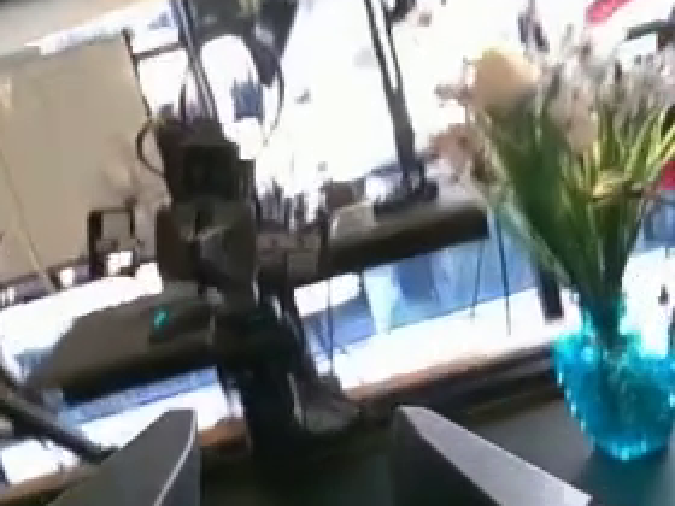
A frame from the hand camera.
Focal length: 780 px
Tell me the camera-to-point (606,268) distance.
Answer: 618 mm
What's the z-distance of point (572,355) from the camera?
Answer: 645 mm
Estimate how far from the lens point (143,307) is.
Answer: 1339 mm
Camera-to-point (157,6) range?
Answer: 3280 mm
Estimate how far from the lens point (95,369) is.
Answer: 1087 mm
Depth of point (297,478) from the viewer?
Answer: 733 mm
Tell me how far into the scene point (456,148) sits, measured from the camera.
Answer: 597 mm
